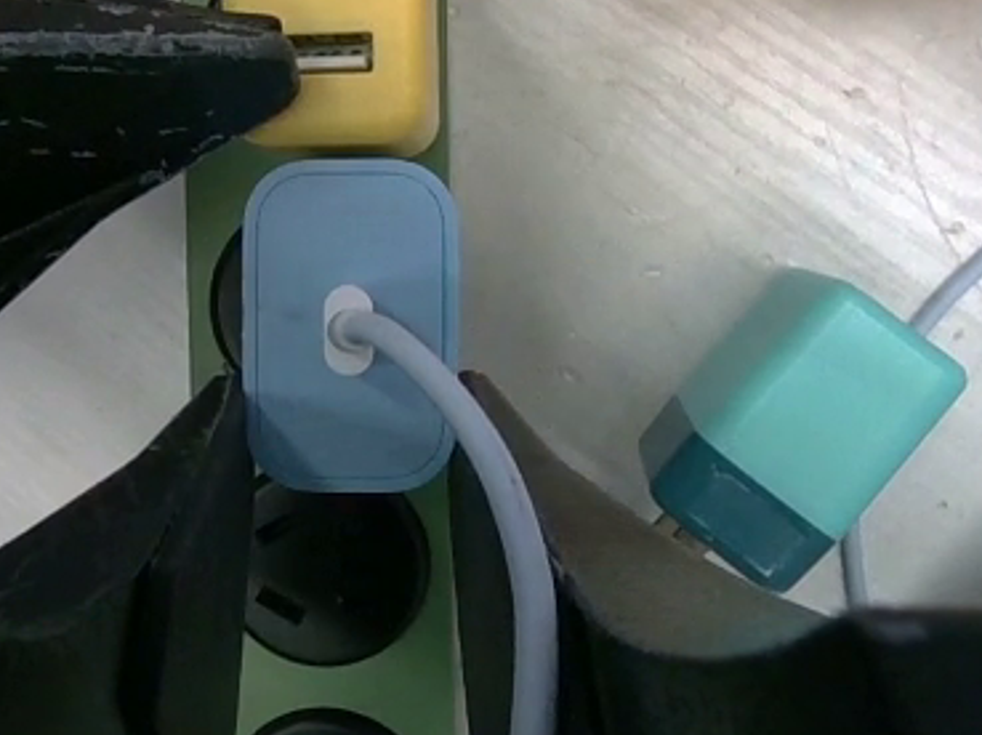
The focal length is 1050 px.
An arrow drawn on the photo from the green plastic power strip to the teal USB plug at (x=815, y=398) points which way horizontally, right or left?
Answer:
right
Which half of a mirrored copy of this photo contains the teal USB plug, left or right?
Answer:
left
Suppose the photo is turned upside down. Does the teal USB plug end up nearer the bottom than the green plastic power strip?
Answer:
yes
